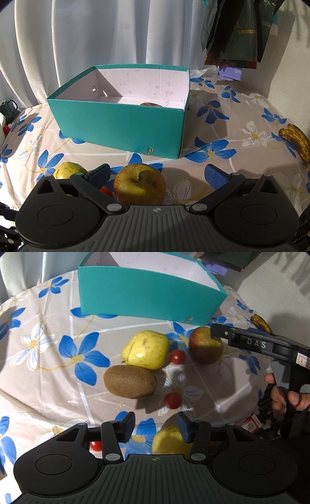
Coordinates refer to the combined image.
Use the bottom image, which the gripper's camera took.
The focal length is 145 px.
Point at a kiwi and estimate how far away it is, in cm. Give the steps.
Location: (129, 381)
Edges: (103, 377), (156, 386)
Apparent size = sqrt((156 - 103)**2 + (386 - 377)**2) = 54 px
Actual size ~ 7.0 cm
Distance from the camera = focal length * actual size / apparent size = 145 * 7.0 / 54 = 18.8 cm
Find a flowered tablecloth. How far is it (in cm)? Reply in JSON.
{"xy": [48, 372], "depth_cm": 18.5}
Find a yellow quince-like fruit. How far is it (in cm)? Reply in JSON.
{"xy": [146, 350], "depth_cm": 18.9}
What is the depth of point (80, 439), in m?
0.072
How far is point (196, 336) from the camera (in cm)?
23.2
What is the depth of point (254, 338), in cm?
12.3
